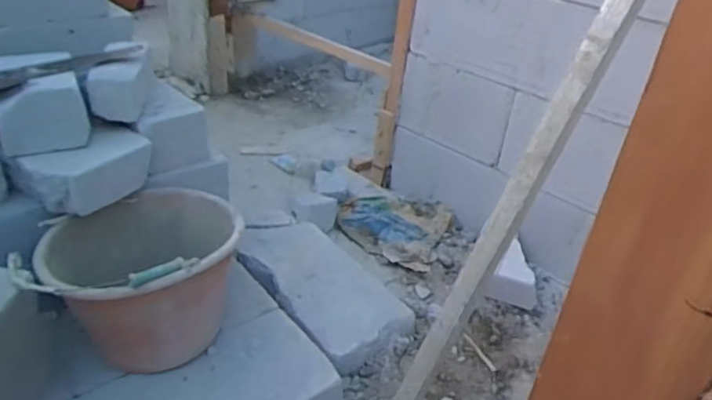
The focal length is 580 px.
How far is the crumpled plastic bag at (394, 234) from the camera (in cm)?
146.8
